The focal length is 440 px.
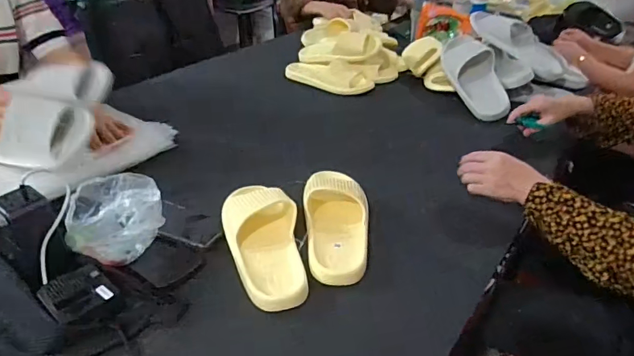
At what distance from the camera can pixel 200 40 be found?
1724mm

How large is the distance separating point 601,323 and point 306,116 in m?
0.81

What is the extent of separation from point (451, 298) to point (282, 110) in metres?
0.73

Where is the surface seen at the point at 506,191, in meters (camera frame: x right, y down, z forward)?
(0.309, 0.023, 0.724)

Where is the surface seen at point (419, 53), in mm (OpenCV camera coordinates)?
(298, -360, 1285)

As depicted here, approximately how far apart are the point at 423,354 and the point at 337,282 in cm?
14.3

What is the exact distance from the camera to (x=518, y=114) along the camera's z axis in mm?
973

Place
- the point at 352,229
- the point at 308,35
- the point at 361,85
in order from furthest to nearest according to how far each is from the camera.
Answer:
the point at 308,35 → the point at 361,85 → the point at 352,229

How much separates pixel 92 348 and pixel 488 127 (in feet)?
2.81

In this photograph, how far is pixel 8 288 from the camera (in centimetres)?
58.2

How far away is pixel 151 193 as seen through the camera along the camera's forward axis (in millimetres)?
669

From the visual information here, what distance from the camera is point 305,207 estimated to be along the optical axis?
0.72 meters

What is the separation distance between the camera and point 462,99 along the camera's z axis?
111.3 cm

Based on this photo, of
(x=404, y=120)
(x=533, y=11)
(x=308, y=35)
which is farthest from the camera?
(x=533, y=11)

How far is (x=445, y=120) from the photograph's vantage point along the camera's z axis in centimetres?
104.5

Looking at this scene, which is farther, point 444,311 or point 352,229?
point 352,229

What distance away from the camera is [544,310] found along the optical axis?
1.04 meters

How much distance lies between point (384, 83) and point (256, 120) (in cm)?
38.1

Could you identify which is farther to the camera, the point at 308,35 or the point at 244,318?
the point at 308,35

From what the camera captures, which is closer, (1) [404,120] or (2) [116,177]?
(2) [116,177]

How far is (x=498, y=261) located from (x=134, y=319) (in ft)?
1.72

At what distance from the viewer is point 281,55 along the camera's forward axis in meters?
1.44

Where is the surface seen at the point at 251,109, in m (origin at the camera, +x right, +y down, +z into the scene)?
(-0.174, -0.183, 1.184)
